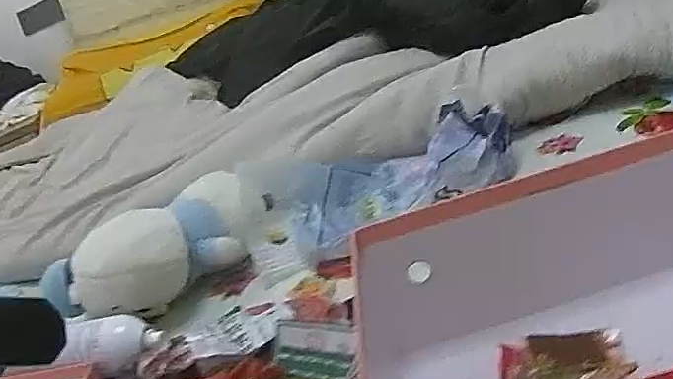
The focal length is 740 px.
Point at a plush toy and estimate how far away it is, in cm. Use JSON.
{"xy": [136, 261], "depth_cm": 70.0}
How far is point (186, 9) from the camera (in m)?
2.048
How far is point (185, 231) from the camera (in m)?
0.748
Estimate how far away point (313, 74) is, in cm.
104.3
